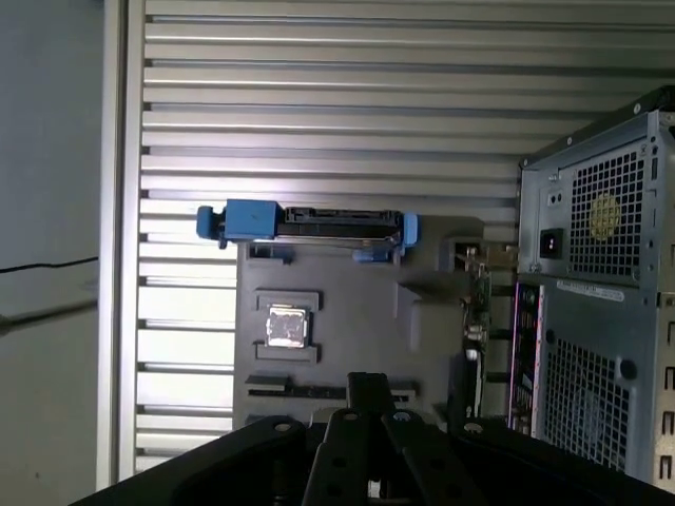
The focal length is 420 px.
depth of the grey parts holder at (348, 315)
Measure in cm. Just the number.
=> 36.7
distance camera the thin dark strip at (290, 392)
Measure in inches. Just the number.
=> 14.0
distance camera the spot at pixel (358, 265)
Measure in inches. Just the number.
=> 14.4
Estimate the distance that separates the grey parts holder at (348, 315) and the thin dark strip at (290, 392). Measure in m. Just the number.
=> 0.082
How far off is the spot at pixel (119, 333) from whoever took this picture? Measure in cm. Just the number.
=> 38.2
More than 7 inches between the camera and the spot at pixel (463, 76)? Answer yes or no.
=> Yes.
